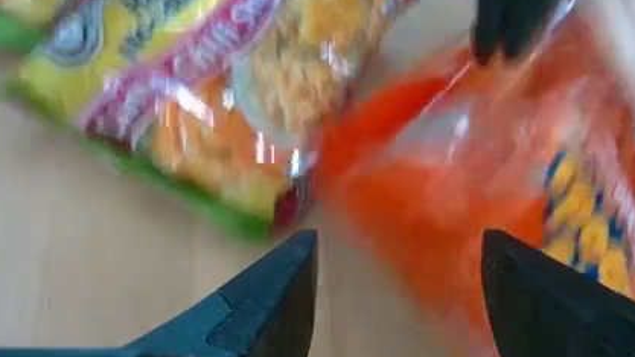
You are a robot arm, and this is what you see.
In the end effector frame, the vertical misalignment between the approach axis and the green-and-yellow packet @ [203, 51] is 33 mm up.
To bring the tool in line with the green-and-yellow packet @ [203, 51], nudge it left.
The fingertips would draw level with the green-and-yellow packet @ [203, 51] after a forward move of 76 mm.
